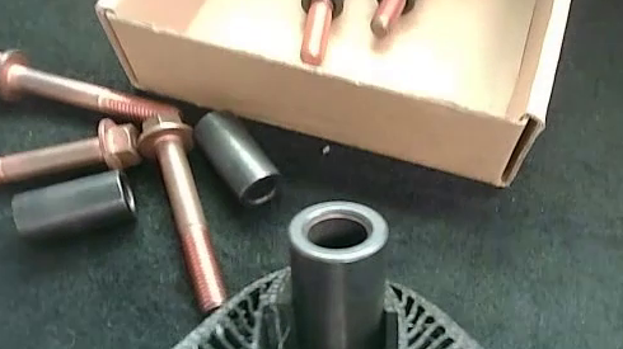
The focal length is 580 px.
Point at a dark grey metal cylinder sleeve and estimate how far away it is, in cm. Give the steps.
Position in the image: (340, 237)
Endpoints: (293, 296), (383, 296)
Apparent size = 383 - 293 = 90 px
Physical size: about 1.8 cm
Distance from the camera = focal length * physical size / apparent size = 580 * 1.8 / 90 = 11.6 cm
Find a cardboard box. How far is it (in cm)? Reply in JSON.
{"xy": [201, 14], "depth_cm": 25.1}
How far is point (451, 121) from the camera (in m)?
0.188
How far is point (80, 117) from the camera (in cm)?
22.8
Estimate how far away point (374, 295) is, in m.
0.112
